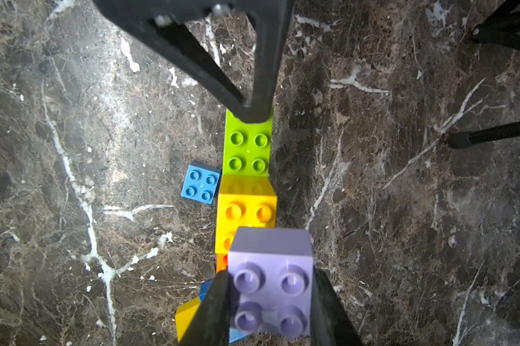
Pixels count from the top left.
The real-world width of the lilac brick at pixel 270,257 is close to 2.8 cm.
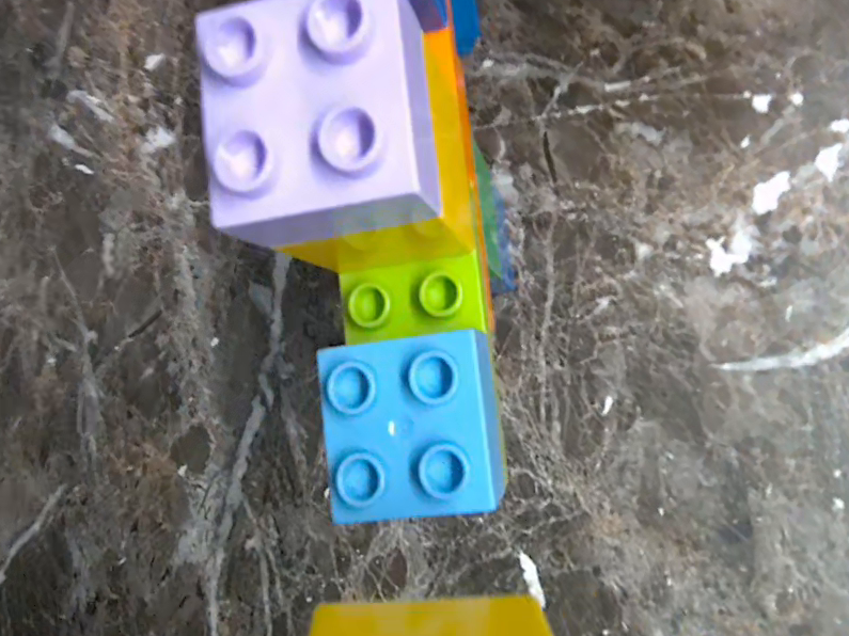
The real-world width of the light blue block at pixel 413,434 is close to 3.3 cm.
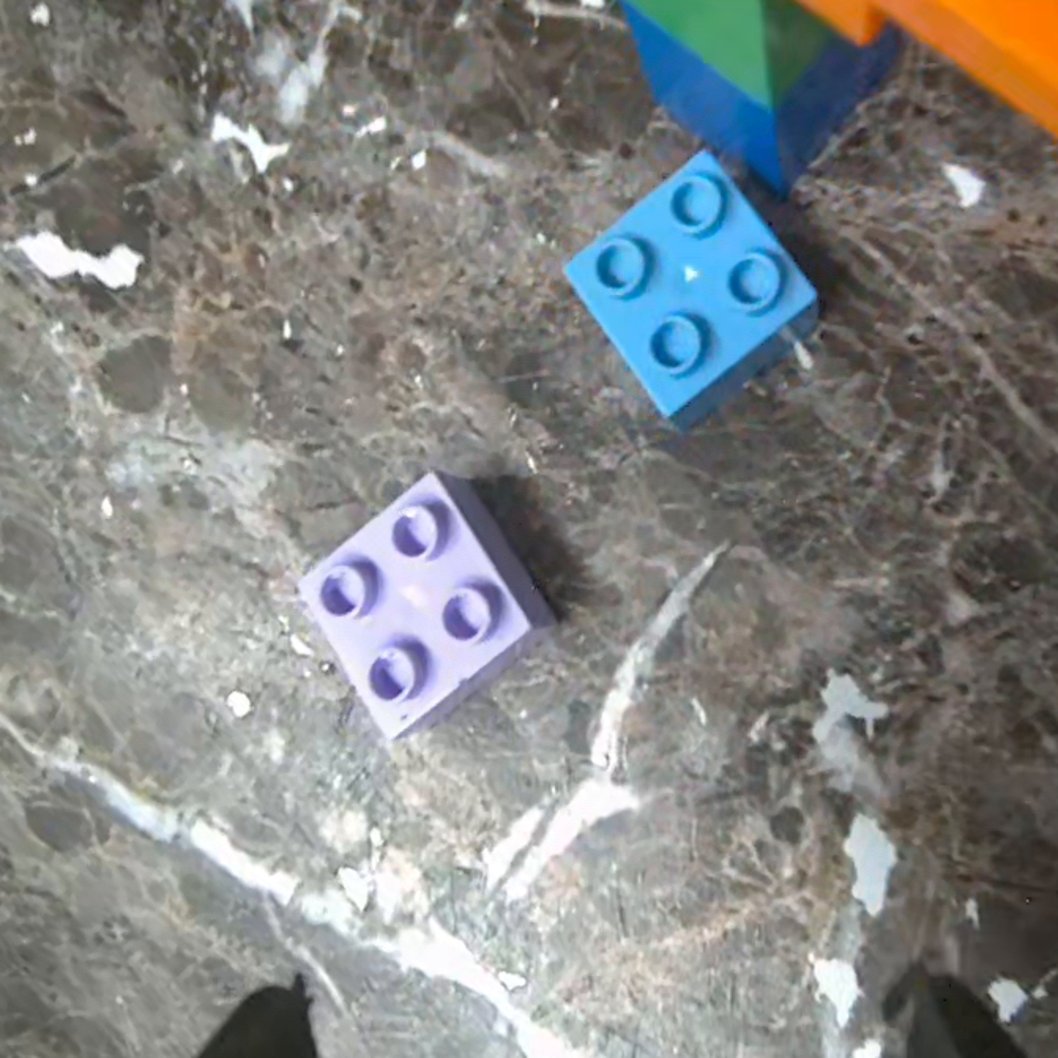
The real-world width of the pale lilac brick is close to 3.5 cm.
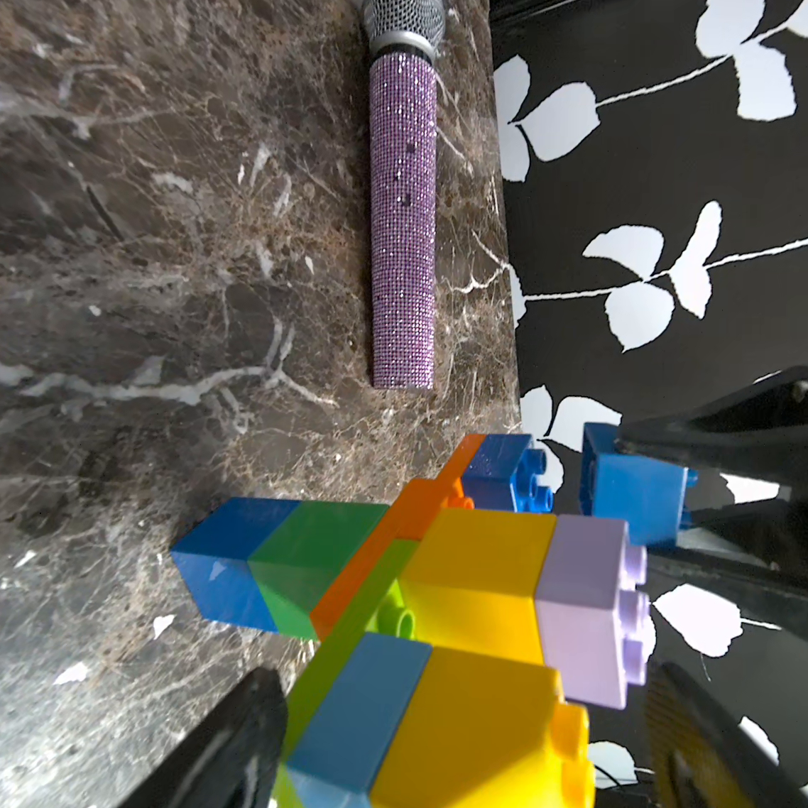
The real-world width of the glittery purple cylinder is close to 3.7 cm.
